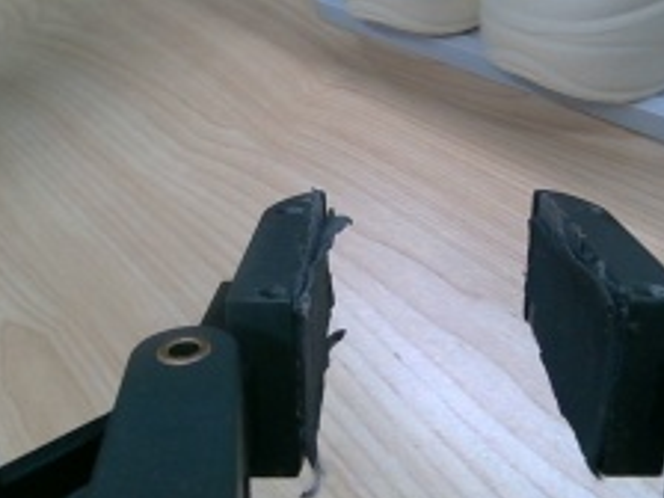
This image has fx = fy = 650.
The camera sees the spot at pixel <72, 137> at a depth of 347 millimeters.
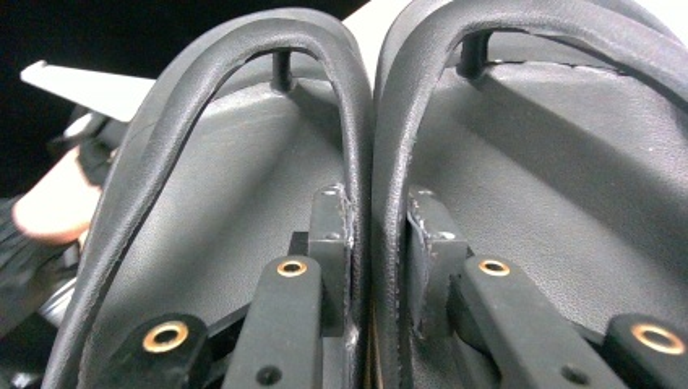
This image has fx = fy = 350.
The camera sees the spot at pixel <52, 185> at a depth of 315 millimeters.
